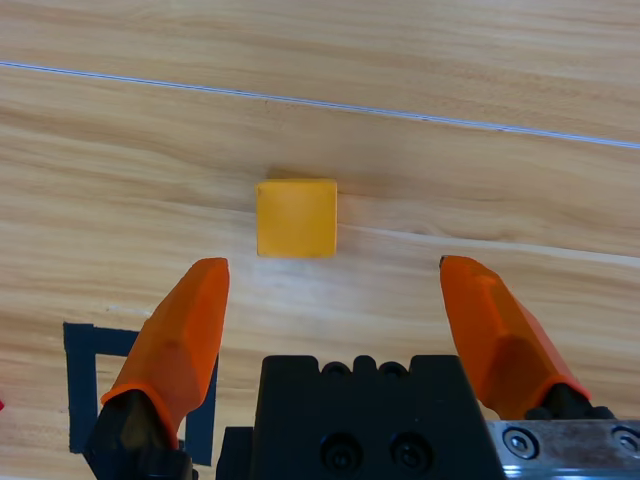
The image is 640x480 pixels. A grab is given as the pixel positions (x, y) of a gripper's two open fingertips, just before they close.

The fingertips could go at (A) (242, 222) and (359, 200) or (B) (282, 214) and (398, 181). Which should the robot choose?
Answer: A

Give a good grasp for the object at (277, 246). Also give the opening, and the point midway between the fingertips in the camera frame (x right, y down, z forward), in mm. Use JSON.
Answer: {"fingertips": [[246, 211], [354, 212]], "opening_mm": 62, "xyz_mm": [-11, -21, 225]}

